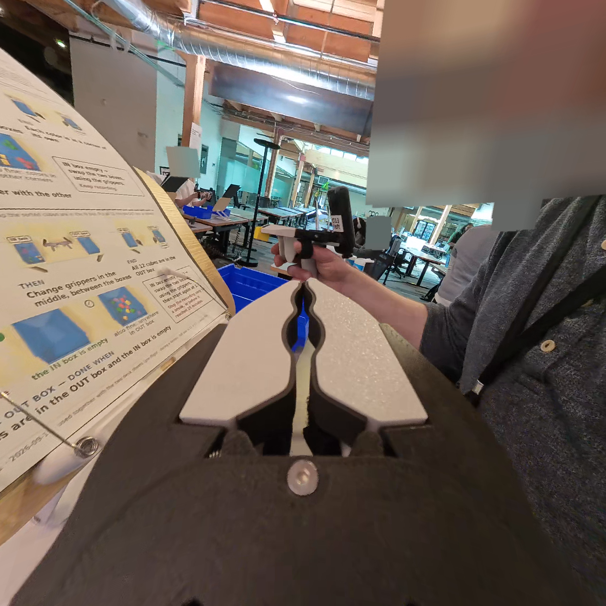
Would you say the blue box at (249, 282) lies more than 0.5 metres from where the camera is? (Y/N)
Y.
What distance separates the wooden stand at (188, 239) from the camera (m)? Just the number.
0.36
Could you check which is nearer to the camera, the spot at (103, 353) or the spot at (267, 10)?
spot at (103, 353)
depth of the spot at (320, 118)
Answer in m. Just the number.
3.80
Give the range difference of the spot at (329, 72) relative to the spot at (585, 277). Answer in m. Just the number.
2.88
farther from camera: the spot at (25, 420) than the spot at (133, 359)? (Y/N)
N.
need distance the blue box at (249, 282) to the spot at (267, 10)
Answer in m. Just the number.
3.84
distance the spot at (585, 277) and the wooden stand at (188, 239)
Answer in m. Just the number.
0.45
